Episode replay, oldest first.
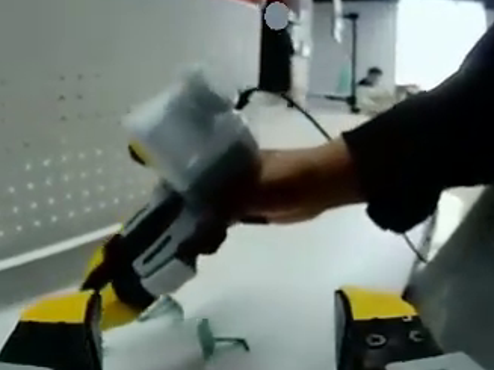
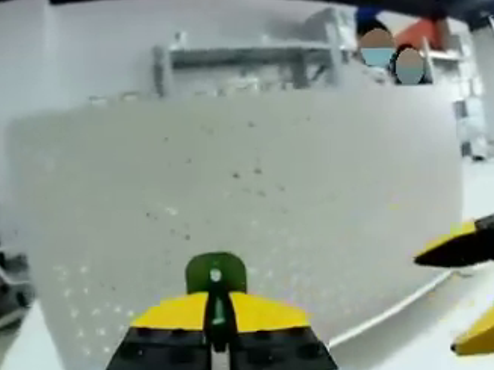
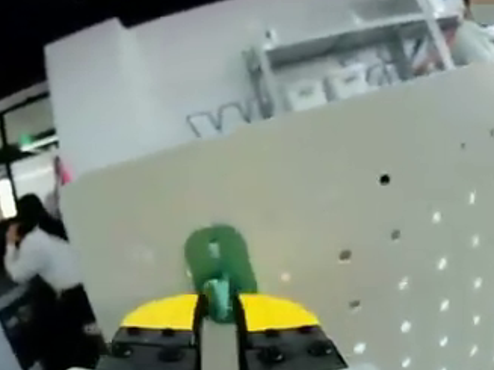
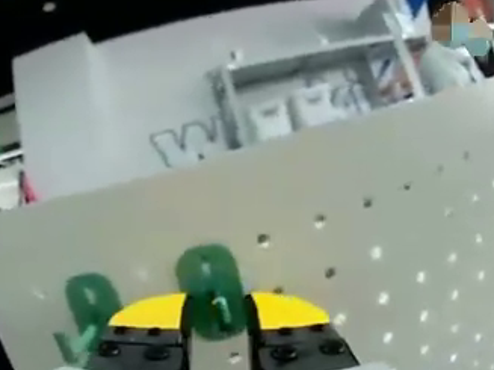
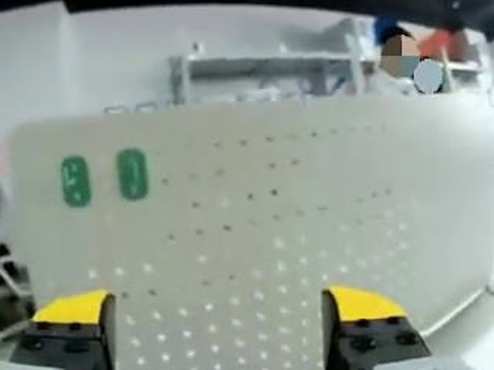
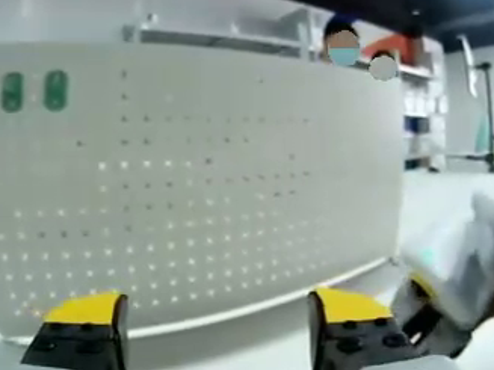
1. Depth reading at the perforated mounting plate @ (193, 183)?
38.8 cm.
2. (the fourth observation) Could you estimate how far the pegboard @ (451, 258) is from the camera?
Around 15.4 cm.
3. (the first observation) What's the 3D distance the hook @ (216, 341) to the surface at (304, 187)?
Around 16.9 cm.
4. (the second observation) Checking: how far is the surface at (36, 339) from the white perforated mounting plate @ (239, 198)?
~48.1 cm
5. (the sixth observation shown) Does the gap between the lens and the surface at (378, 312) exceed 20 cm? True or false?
false
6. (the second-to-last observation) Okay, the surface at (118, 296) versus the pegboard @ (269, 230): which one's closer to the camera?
I'd say the surface at (118, 296).
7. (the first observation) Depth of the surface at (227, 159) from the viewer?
Depth: 19.9 cm.
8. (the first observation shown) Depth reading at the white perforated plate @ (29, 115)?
30.1 cm.
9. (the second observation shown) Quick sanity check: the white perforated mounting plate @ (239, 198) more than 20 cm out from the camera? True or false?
true
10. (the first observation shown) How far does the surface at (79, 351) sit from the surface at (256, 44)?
About 64.8 cm.
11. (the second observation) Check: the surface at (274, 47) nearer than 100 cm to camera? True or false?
false
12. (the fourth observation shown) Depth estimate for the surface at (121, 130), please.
Its depth is about 246.0 cm.
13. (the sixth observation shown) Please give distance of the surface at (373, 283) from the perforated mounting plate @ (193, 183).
Around 36.9 cm, point to point.
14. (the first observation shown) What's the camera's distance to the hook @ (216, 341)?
Close to 27.7 cm.
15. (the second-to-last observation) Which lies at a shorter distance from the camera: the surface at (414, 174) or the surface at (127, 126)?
The surface at (127, 126), by the look of it.
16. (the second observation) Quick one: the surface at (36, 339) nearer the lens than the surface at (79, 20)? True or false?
true
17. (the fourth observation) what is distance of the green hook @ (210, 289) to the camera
Approximately 12.5 cm.
